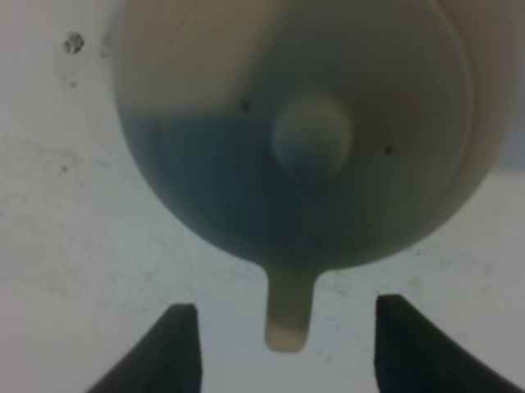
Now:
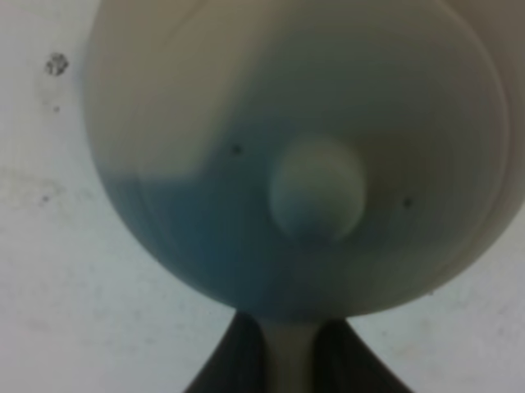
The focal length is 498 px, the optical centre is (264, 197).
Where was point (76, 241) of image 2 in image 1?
[93, 207]
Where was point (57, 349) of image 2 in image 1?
[75, 310]
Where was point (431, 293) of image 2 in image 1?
[418, 251]
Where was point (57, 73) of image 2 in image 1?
[75, 51]
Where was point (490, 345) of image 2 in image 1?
[474, 299]
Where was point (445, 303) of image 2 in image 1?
[431, 260]
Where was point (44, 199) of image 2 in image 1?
[63, 169]
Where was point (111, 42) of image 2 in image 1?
[122, 21]
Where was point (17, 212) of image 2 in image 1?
[38, 181]
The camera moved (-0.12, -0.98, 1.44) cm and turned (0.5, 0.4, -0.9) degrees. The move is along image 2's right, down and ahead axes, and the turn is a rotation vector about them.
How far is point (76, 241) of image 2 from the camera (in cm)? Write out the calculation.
Same point in image 1: (93, 207)
Lens distortion: small
With the camera's turn undone = (93, 207) rotated by (-0.5, -0.4, 0.9) degrees = (89, 209)
Parallax in y = 209 − 241 = -32 px
Pixels from centre = 209 − 197 = 12 px
Depth = (focal length × move down − pixels from centre × move ahead) / parallax = (498 × (-0.98) − 12 × 1.44) / (-32) = (-488.04 − 17.28) / (-32) = -505.32 / (-32) = 15.8 cm
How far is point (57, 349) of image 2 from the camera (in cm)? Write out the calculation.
Same point in image 1: (75, 310)
Lens distortion: small
With the camera's turn undone = (75, 310) rotated by (-0.5, -0.4, 0.9) degrees = (69, 312)
Parallax in y = 312 − 349 = -37 px
Pixels from centre = 312 − 197 = 115 px
Depth = (focal length × move down − pixels from centre × move ahead) / parallax = (498 × (-0.98) − 115 × 1.44) / (-37) = (-488.04 − 165.6) / (-37) = -653.64 / (-37) = 17.7 cm
